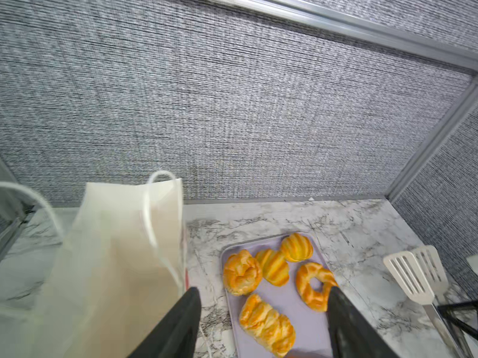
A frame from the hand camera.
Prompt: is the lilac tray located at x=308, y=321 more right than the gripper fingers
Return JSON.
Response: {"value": true}

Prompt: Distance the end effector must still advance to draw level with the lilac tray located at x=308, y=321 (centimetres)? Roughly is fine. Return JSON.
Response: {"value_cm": 19}

